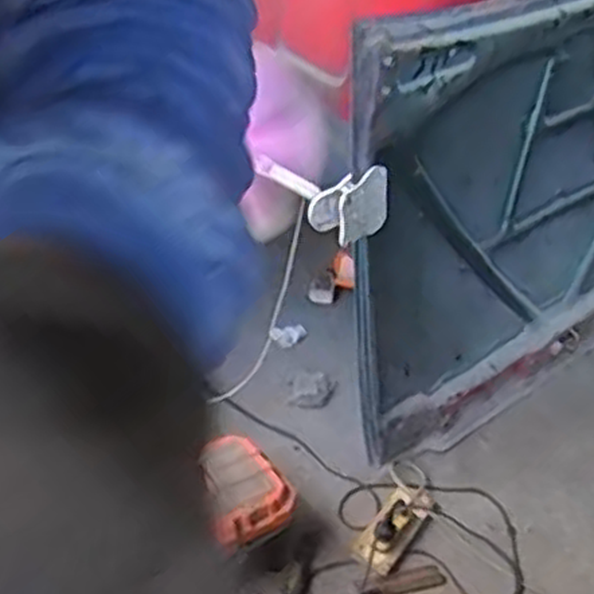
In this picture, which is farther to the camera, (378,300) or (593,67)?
(593,67)

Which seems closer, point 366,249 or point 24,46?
point 24,46

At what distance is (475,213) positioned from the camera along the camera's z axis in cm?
155.5

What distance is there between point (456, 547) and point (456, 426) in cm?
31.4

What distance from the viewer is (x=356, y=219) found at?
1376 millimetres

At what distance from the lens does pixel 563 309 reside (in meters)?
1.985

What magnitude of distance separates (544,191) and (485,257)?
25.5cm

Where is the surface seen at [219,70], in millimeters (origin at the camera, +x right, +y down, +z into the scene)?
(-27, -81, 309)

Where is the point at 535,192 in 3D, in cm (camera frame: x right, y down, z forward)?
(51.4, -22.3, 178.1)

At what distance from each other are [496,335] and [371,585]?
0.633 metres

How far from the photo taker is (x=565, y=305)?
6.531 ft

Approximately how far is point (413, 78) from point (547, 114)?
0.457 meters

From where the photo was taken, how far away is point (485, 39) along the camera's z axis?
1483 mm

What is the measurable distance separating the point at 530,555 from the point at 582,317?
70.0 cm

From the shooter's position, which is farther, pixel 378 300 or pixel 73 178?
pixel 378 300

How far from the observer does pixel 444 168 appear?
1.489 metres

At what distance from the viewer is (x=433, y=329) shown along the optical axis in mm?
1624

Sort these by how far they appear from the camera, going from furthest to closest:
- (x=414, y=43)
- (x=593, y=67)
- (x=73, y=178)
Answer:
(x=593, y=67)
(x=414, y=43)
(x=73, y=178)

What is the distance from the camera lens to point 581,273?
1965 mm

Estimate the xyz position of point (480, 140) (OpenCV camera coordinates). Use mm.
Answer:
(344, -292, 1562)

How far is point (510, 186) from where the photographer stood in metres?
1.647

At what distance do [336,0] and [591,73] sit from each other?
2.020 ft

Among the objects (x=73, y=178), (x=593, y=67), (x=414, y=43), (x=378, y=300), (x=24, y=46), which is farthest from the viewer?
(x=593, y=67)
